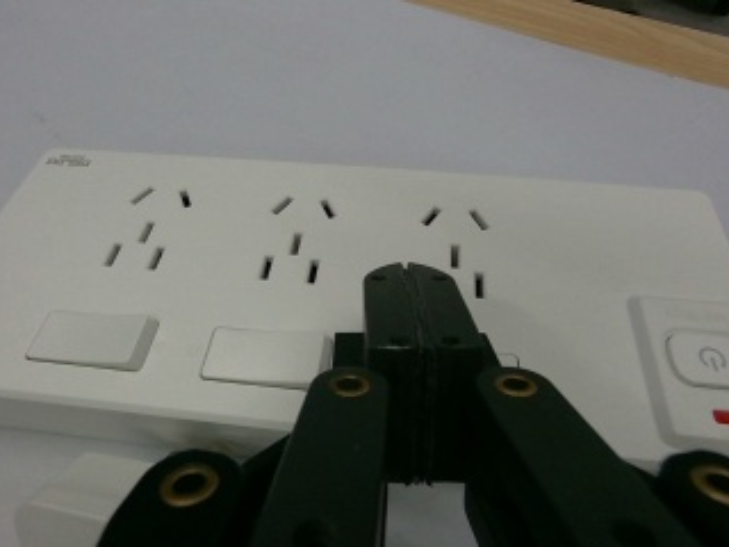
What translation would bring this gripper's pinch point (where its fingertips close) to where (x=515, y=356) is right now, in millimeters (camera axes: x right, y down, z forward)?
(27, 13, 4)

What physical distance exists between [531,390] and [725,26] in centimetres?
190.0

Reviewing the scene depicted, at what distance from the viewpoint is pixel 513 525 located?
0.064 m

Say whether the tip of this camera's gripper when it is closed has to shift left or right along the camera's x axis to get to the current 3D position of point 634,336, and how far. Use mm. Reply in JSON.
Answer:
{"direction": "right", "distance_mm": 57}

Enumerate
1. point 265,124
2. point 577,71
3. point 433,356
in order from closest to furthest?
point 433,356 < point 265,124 < point 577,71

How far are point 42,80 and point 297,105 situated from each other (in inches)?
4.94

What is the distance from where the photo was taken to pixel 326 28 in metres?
0.258

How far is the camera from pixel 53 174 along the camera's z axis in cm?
15.7

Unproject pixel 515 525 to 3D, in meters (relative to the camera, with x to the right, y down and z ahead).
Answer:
(0.019, 0.032, 0.063)

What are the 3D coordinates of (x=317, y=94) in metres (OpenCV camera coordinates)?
(-0.021, -0.080, 0.222)

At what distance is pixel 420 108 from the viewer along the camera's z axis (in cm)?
21.5

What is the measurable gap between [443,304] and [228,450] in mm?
53

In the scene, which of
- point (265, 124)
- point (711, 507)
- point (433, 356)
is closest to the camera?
point (711, 507)

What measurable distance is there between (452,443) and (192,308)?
0.077m

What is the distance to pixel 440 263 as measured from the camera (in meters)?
0.134

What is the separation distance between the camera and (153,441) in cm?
12.2

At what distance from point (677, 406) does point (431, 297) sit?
2.53 inches

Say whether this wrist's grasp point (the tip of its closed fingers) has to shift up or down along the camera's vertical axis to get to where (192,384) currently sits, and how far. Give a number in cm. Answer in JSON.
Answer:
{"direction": "down", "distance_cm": 1.9}

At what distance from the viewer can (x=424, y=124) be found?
0.208 m

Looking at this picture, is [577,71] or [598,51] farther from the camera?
[598,51]

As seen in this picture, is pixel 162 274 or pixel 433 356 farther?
pixel 162 274

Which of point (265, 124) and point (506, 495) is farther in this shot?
point (265, 124)

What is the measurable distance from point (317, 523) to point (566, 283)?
10.1 cm

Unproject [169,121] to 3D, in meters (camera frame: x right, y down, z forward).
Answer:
(-0.084, -0.065, 0.212)

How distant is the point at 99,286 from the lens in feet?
0.428

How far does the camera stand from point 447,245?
137 millimetres

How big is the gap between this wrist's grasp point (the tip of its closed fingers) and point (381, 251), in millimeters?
27
